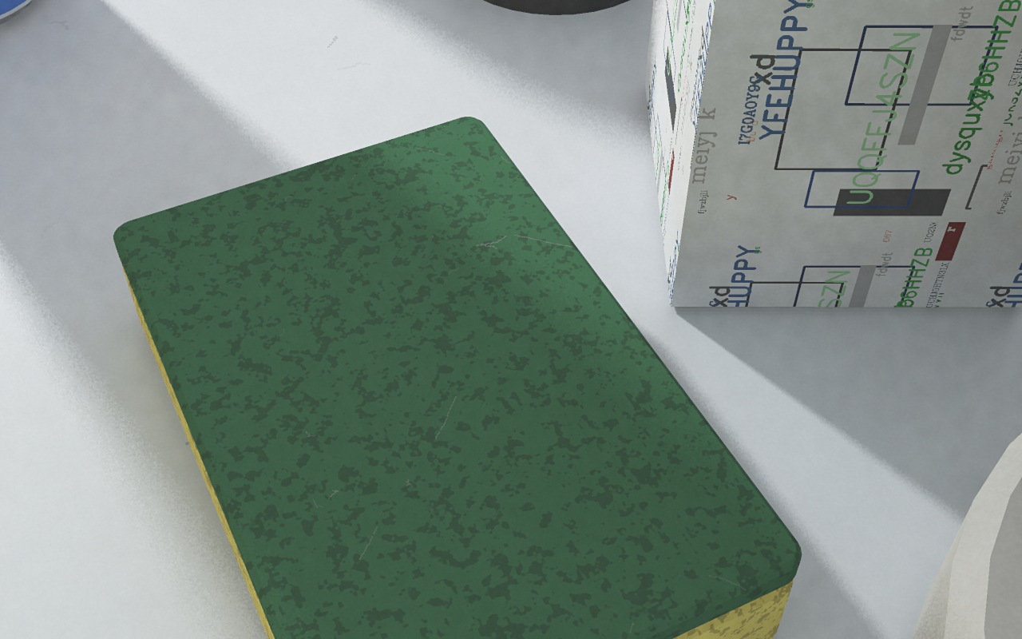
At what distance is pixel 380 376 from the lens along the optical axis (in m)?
0.20

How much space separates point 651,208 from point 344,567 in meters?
0.12

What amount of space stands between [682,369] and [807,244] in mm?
33

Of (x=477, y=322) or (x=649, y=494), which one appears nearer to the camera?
(x=649, y=494)

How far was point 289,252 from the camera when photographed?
22.3 centimetres

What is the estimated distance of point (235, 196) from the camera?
0.23 meters

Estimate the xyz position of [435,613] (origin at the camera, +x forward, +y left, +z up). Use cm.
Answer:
(17.6, 1.1, -4.1)

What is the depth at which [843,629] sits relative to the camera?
7.94 inches

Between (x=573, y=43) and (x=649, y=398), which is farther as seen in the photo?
(x=573, y=43)

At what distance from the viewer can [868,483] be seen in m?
0.22

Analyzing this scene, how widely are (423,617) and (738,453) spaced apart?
0.07 metres

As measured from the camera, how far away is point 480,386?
20.3cm

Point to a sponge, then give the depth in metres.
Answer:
[441,412], 0.199 metres

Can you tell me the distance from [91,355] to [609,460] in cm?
10.6

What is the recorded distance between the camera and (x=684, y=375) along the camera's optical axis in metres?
0.24

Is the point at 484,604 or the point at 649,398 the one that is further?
the point at 649,398

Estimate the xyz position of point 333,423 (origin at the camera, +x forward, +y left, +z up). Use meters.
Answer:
(0.198, 0.028, -0.016)

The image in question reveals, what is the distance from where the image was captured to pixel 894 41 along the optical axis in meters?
0.20
